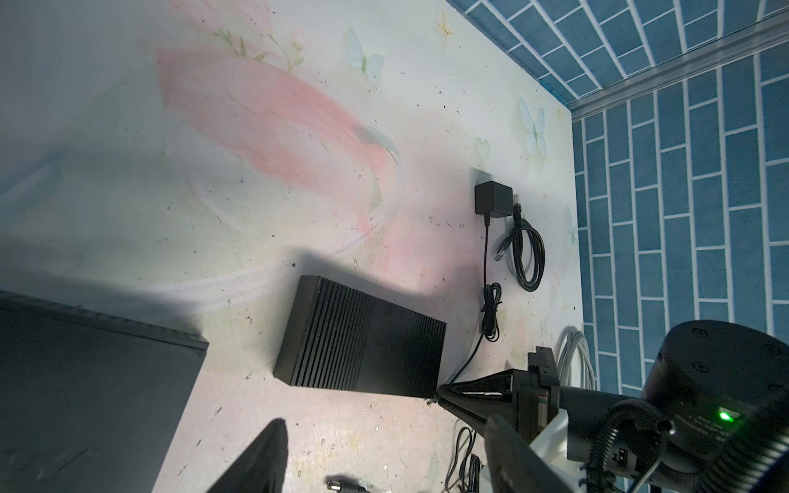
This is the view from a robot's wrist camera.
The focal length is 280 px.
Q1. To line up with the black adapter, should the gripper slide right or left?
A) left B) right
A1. B) right

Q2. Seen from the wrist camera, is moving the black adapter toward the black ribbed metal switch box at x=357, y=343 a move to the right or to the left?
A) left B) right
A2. A) left

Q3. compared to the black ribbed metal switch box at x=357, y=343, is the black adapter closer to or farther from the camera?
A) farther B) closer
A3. A) farther

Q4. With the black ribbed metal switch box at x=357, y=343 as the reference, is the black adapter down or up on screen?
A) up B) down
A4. A) up

